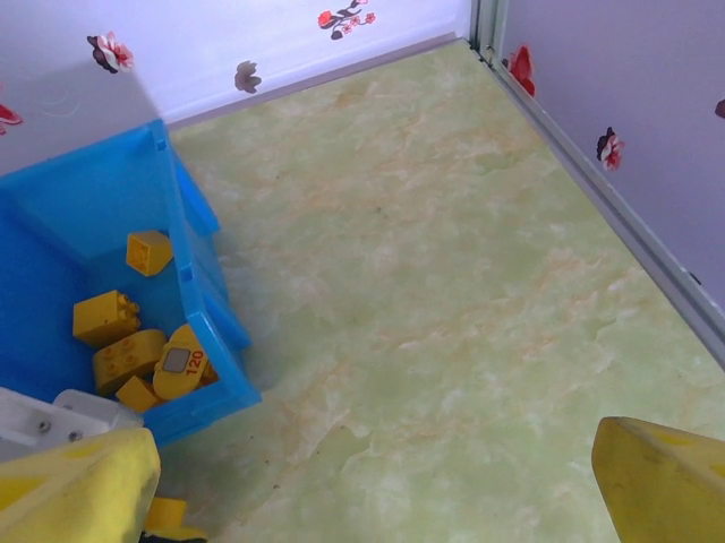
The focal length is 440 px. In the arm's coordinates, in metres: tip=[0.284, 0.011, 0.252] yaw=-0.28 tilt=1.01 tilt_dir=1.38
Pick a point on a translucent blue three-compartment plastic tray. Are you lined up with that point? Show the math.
Translucent blue three-compartment plastic tray: at (71, 208)
Going straight down, the gripper lands at: (426, 519)
Error right in the picture ≈ -0.290 m
Error up in the picture ≈ 0.243 m
Picture right, in the arm's axes = (cos(yaw), sin(yaw)) = (cos(-0.28), sin(-0.28)) = (0.961, -0.276)
Picture up, in the arm's axes = (-sin(yaw), cos(yaw)) = (0.276, 0.961)
Move = error right · picture right + error up · picture up = -0.290 · (0.961, -0.276) + 0.243 · (0.276, 0.961) = (-0.212, 0.314) m
New position = tip + move = (0.284, 0.011) + (-0.212, 0.314) = (0.072, 0.325) m
Length of the move = √((-0.212)² + 0.314²) = 0.379 m
Lined up (within 0.02 m)? 0.379 ≥ 0.02, so no
